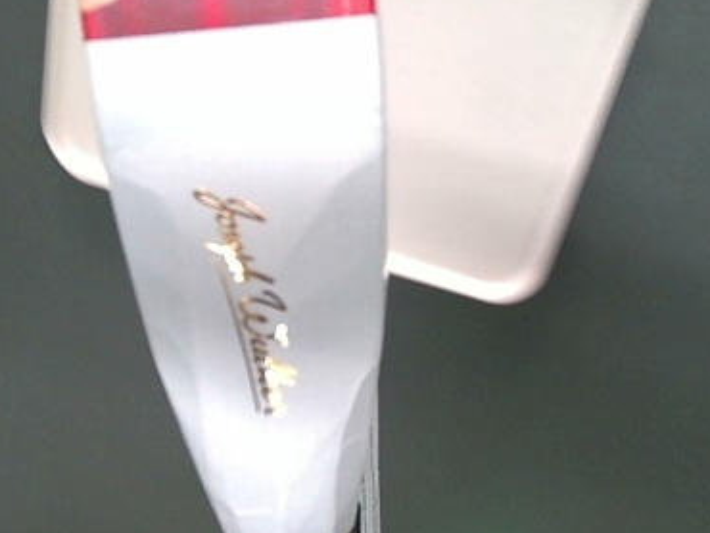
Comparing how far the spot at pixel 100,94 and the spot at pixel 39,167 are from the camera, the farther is the spot at pixel 39,167.
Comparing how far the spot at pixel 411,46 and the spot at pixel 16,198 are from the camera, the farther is the spot at pixel 16,198.
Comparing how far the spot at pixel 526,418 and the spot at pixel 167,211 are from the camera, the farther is the spot at pixel 526,418.
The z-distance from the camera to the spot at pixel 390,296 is 0.549 m.
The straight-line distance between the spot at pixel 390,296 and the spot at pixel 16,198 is 0.300 m.
